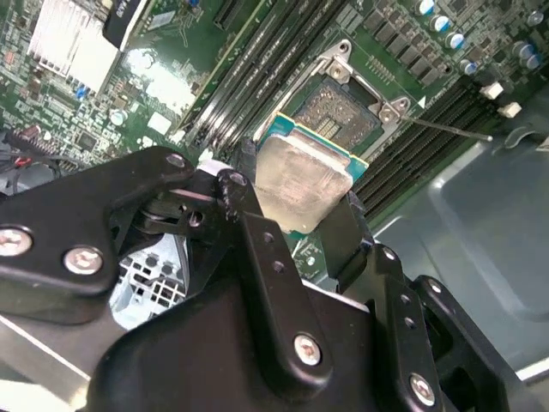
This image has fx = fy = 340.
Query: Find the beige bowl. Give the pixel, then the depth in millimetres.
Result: can't see any beige bowl
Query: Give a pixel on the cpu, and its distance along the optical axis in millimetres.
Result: (x=305, y=176), 143 mm
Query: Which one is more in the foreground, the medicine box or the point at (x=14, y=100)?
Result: not in this picture
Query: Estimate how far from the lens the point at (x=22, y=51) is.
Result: approximately 213 mm
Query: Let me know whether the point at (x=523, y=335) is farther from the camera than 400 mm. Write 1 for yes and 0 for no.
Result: 0
